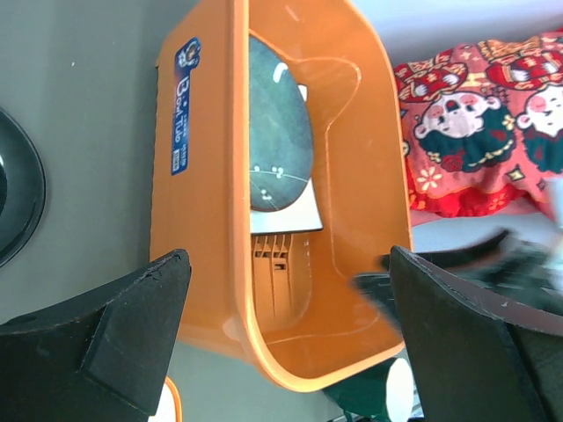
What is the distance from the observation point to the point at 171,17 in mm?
392

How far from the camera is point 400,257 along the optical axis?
0.440 ft

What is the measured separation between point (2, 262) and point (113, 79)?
192mm

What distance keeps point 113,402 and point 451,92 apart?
0.672m

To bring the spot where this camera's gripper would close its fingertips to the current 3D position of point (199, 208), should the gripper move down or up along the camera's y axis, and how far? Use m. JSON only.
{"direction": "up", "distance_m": 0.021}

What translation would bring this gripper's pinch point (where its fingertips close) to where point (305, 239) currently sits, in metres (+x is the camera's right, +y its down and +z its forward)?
(0.027, 0.021, 0.340)

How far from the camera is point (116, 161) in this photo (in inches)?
12.63

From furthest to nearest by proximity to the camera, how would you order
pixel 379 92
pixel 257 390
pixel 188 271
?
pixel 379 92 > pixel 257 390 > pixel 188 271

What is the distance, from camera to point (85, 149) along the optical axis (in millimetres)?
302

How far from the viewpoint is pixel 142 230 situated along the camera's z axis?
1.086ft

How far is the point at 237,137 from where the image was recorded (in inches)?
8.71

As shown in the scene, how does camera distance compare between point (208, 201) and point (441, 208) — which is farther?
point (441, 208)

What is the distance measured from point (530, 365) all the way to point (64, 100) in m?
0.353

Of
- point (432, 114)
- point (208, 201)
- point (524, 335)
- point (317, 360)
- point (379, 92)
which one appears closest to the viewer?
point (524, 335)

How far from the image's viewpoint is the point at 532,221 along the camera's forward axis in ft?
2.315

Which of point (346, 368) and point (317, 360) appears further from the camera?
point (317, 360)

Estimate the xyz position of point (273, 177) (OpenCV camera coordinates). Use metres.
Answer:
(-0.016, -0.042, 0.420)

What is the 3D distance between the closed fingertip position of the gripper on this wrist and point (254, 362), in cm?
9.5

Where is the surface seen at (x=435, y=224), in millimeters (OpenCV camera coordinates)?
(363, 32, 831)

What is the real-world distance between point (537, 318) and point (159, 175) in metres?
0.297

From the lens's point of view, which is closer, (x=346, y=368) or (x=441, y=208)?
(x=346, y=368)

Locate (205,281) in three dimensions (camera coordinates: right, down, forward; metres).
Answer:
(-0.055, 0.048, 0.233)

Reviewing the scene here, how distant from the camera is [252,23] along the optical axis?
0.405 metres

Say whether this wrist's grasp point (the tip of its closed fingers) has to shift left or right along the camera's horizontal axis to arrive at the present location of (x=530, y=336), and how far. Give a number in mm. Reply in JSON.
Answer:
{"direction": "right", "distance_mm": 43}

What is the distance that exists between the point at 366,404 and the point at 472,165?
0.420m

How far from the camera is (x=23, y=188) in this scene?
0.246m

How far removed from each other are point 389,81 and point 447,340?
0.417 meters
